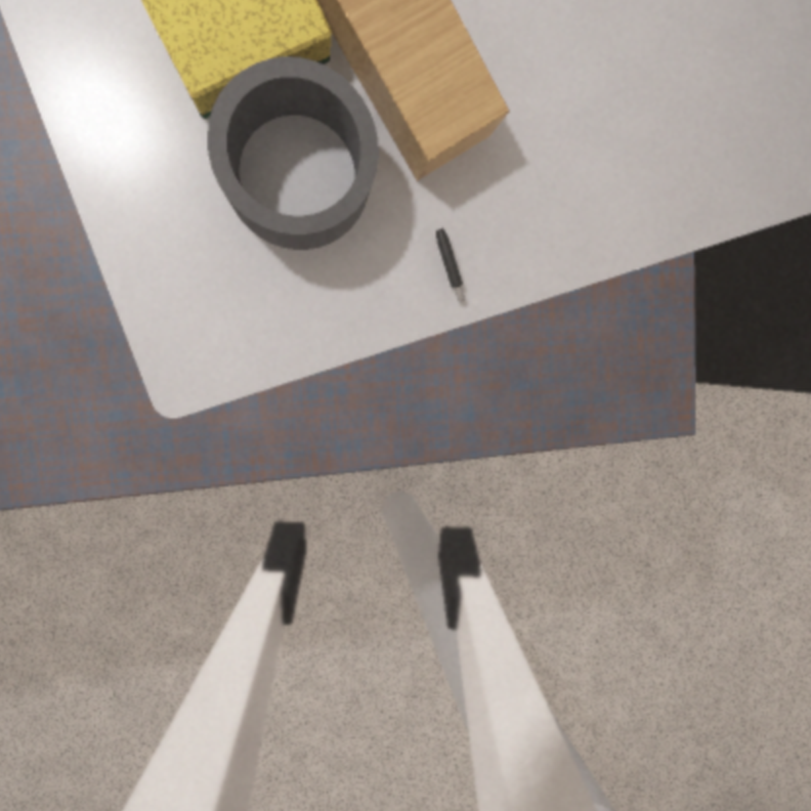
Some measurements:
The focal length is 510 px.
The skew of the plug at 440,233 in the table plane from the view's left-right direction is 71°.
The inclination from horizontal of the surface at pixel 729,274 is 90°.
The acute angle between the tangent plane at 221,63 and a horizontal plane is 0°.
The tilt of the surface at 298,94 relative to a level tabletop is 90°.
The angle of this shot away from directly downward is 12°.
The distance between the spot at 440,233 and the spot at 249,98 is 14.1 cm.
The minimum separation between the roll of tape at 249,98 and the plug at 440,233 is 5.1 cm.
